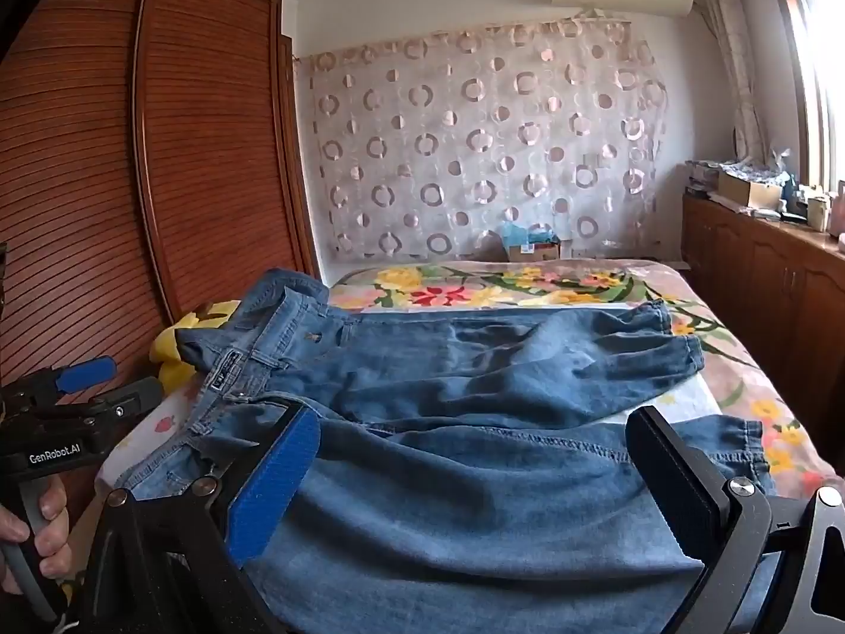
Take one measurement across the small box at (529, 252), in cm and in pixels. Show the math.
True size: about 28.0 cm
Opposite edges: (508, 254), (560, 250)
Size in the image = sqrt((560 - 508)^2 + (254 - 250)^2) = 52 px
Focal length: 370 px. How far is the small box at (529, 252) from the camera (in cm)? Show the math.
Depth = focal length * true size / size in the image = 370 * 28.0 / 52 = 199.2 cm
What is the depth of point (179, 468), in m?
0.217
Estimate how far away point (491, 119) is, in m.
1.888
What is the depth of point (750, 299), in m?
1.207
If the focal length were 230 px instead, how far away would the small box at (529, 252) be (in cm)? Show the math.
Depth = focal length * true size / size in the image = 230 * 28.0 / 52 = 123.8 cm
